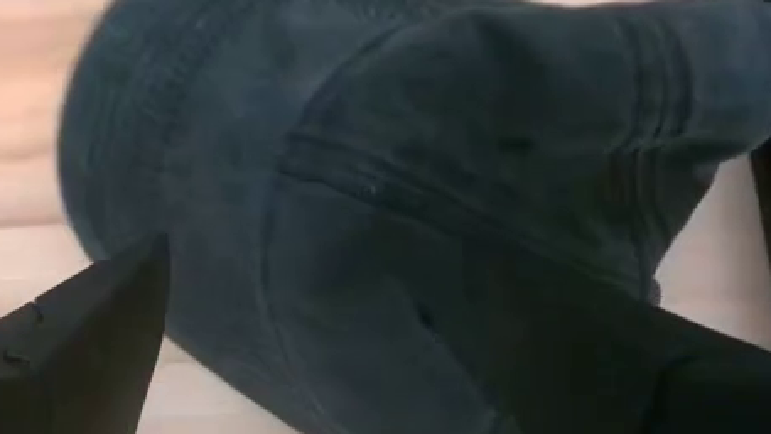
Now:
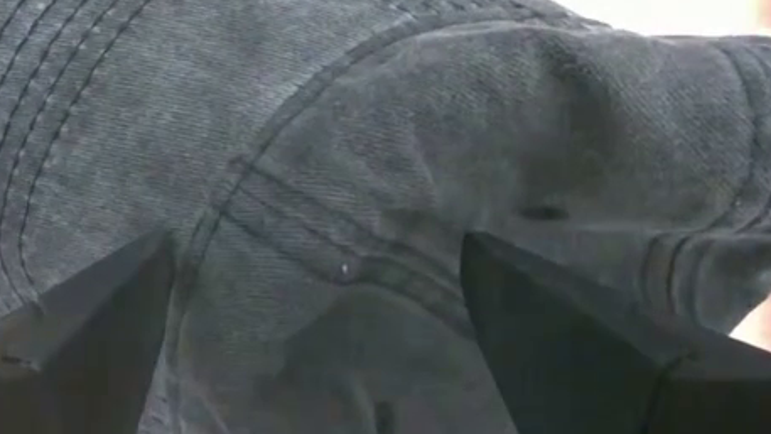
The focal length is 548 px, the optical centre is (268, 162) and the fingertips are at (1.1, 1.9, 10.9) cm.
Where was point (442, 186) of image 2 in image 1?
[432, 125]
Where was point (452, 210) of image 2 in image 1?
[442, 141]
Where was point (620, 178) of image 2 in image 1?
[557, 111]
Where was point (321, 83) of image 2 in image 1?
[338, 74]
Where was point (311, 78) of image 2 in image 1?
[331, 72]
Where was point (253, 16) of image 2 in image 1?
[288, 38]
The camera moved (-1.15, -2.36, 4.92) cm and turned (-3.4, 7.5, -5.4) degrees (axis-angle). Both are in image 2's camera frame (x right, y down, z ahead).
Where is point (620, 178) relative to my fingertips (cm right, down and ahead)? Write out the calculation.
Match in image 1: (557, 111)
Lens distortion: small
Without the rotation = (557, 111) rotated by (3.4, -7.5, 5.4) degrees = (477, 105)
Parallax in x = 477 - 620 = -143 px
Pixels from centre = 477 - 268 = 209 px
Depth = (focal length * move right - pixels from centre * move ahead) / parallax = (548 * (-1.15) - 209 * 4.92) / (-143) = (-630.2 - 1028.28) / (-143) = -1658.48 / (-143) = 11.6 cm
Right of the camera = (x - centre x) * depth / focal length = (620 - 268) * 11.6 / 548 = 7.5 cm
Down from the camera = (y - centre y) * depth / focal length = (178 - 162) * 11.6 / 548 = 0.3 cm
Offset = (right, down, depth) - fingertips = (7.5, 0.3, 11.6) - (1.1, 1.9, 10.9) = (6.4, -1.6, 0.7) cm
Between the fingers? no
